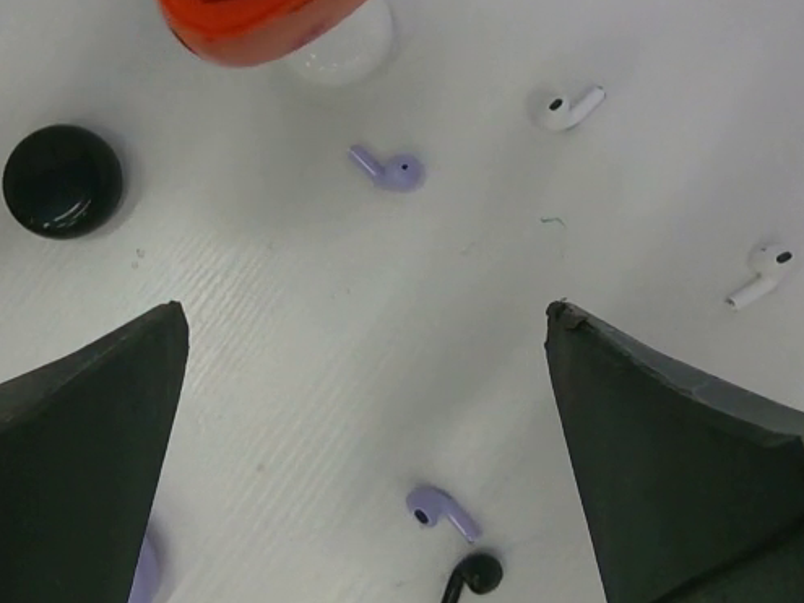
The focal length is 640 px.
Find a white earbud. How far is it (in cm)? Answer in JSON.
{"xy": [769, 259], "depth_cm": 26.0}
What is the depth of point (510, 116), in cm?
27.3
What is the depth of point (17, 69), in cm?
28.6
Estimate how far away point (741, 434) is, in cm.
7.5
